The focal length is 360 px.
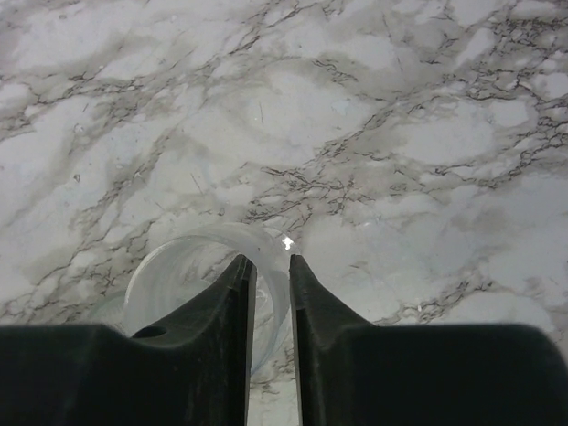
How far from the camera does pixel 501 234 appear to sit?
0.956ft

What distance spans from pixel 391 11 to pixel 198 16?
17.0 cm

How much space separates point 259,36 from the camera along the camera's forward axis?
317 mm

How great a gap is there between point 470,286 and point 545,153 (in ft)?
0.41

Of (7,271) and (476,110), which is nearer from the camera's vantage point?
(476,110)

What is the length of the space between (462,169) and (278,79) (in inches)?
6.85

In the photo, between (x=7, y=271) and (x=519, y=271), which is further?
(x=7, y=271)

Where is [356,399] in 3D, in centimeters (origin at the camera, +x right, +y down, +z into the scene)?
(0.6, 1.5, 2.9)

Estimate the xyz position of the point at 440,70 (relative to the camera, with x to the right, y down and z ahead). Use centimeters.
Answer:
(13.3, -12.1, 30.3)

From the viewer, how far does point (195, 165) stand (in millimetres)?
315

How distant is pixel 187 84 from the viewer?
32.0 cm

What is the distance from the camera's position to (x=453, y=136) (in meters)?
0.30

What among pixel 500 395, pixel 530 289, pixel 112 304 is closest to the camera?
pixel 500 395

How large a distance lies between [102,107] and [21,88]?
8.3cm

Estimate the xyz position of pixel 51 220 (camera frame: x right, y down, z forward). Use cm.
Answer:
(-21.1, 0.7, 32.3)

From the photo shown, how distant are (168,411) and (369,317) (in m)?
0.27

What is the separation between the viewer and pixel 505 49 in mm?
299

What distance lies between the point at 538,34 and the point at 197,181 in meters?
0.31

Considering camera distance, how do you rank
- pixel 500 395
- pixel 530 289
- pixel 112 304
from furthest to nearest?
pixel 112 304
pixel 530 289
pixel 500 395

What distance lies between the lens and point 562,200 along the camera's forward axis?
28.9 centimetres

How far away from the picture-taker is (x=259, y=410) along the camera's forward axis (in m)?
0.30

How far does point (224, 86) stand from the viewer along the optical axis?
0.32m

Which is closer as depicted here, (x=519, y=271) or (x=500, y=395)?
(x=500, y=395)
